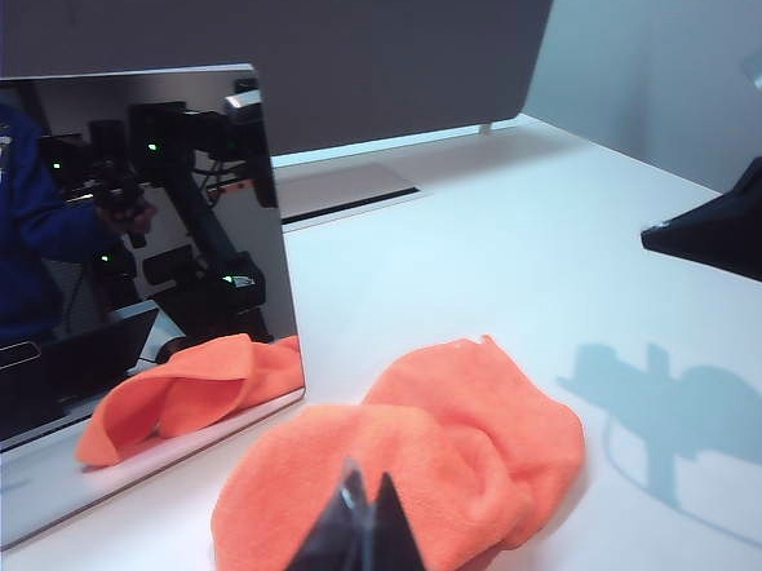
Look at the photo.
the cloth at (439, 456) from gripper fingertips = 0.253 m
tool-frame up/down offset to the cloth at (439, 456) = down 0.181 m
